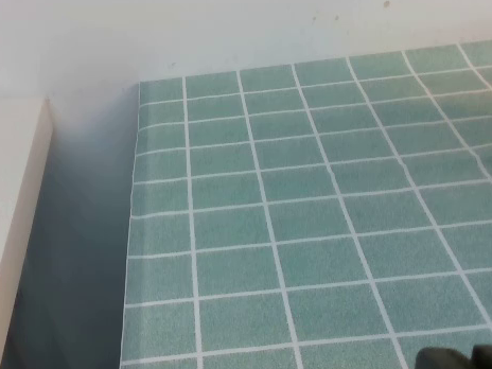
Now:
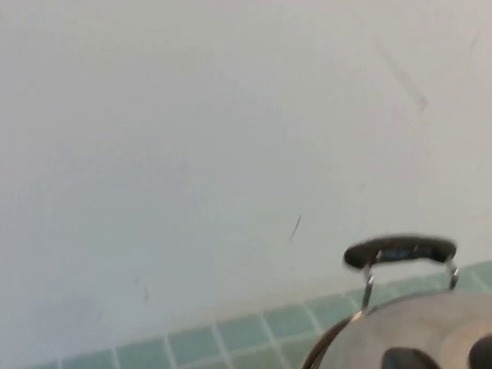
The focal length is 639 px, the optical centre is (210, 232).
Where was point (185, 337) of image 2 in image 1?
[426, 50]
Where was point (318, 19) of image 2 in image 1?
out of view
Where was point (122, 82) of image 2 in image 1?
out of view
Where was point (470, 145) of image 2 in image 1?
out of view
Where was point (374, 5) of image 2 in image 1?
out of view
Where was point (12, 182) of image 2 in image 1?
out of view
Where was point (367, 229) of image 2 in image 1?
out of view
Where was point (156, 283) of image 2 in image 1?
out of view
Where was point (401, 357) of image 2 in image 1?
on the gripper
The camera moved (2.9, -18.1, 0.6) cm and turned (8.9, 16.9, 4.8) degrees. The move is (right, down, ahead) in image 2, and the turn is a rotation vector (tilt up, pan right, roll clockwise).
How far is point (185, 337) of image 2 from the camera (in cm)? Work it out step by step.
In image 1: (426, 50)
Lens distortion: small
With the camera's turn undone = (426, 50) rotated by (-8.9, -16.9, -4.8) degrees = (216, 152)
Disparity in y = 152 − 337 = -185 px
Pixels from centre = 152 − 232 = -80 px
Depth = (focal length × move down − pixels from centre × move ahead) ÷ disparity = (639 × (-18.1) − (-80) × 0.6) ÷ (-185) = (-11565.9 − (-48)) ÷ (-185) = -11517.9 ÷ (-185) = 62.3 cm
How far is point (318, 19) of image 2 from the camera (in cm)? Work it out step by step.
In image 1: out of view, so can't triangulate
Depth by eye ≈ 52.6 cm
